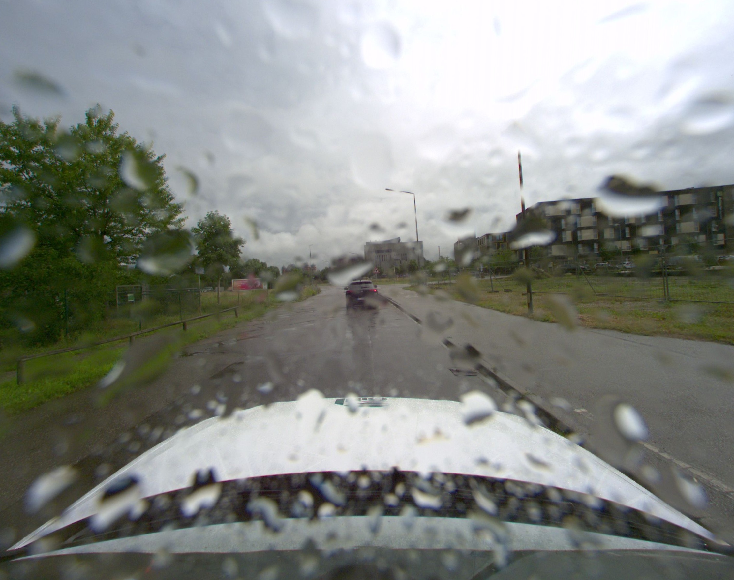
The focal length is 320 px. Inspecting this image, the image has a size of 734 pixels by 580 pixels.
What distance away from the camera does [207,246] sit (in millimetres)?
21705

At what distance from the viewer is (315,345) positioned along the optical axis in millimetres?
7906

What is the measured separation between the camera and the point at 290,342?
833cm

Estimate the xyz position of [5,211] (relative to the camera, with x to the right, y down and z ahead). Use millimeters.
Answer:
(-13223, -2841, 11122)

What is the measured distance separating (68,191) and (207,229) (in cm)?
1032

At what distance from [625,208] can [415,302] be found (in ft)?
256

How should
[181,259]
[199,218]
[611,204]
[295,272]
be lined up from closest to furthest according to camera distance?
[181,259] < [199,218] < [295,272] < [611,204]

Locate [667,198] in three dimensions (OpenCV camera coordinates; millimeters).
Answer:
(64481, -19459, 70235)

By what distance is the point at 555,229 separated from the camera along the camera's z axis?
73.4 metres

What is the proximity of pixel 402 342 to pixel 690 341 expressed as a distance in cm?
526

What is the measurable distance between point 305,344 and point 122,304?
17.3 metres

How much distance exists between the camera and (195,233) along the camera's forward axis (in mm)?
22083

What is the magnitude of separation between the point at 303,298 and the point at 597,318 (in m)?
25.5

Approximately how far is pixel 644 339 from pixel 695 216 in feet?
301

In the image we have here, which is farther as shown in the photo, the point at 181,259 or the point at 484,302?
the point at 181,259

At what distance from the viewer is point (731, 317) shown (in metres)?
7.59

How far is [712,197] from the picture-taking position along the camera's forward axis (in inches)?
2728

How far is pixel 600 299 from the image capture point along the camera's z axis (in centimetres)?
1297

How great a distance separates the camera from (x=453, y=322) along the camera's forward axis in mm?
9749

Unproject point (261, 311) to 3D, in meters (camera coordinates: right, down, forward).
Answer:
(-6.21, 1.20, 18.65)

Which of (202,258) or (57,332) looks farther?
(202,258)

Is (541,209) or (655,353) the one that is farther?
(541,209)

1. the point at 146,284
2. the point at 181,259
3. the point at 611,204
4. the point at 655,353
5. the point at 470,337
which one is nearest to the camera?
the point at 655,353
